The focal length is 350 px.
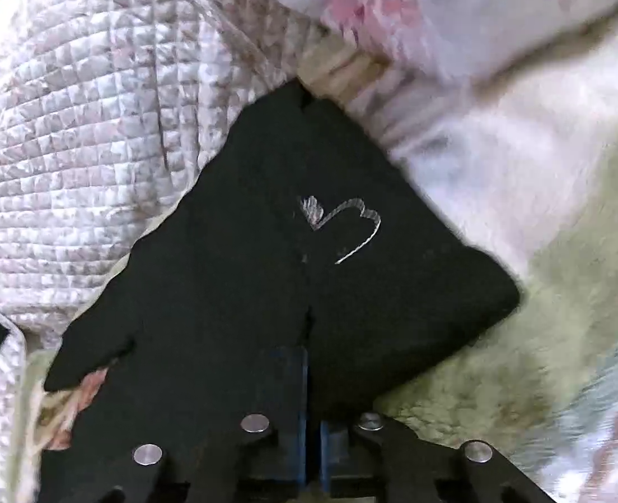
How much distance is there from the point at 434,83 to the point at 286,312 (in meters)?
0.180

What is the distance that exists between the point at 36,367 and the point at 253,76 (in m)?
0.715

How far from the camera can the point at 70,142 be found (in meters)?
0.449

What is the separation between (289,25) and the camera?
1.381 ft

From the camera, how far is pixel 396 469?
0.209 feet

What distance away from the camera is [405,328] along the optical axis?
0.117 m

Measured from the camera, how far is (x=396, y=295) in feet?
0.424

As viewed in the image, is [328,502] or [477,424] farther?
[328,502]

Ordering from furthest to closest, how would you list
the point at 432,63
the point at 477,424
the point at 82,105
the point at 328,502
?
the point at 82,105, the point at 432,63, the point at 328,502, the point at 477,424

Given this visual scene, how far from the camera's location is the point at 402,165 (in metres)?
0.180

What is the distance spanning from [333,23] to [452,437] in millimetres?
415

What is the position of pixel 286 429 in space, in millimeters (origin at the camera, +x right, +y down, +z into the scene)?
(-6, 46, 80)

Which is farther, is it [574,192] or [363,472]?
[574,192]

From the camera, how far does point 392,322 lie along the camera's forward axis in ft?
0.399

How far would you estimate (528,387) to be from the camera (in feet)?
0.287

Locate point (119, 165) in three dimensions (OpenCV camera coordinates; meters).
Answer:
(-0.293, -0.136, 0.466)

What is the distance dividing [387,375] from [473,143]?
0.115 meters

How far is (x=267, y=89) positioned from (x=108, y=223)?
33.8 centimetres

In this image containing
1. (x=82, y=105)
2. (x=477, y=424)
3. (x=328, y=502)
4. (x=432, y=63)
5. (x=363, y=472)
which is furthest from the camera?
(x=82, y=105)

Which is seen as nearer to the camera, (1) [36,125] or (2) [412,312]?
(2) [412,312]

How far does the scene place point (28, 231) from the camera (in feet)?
1.654

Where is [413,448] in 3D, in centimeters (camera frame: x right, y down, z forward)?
(2.5, 4.7, 7.0)

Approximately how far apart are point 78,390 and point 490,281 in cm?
52.1
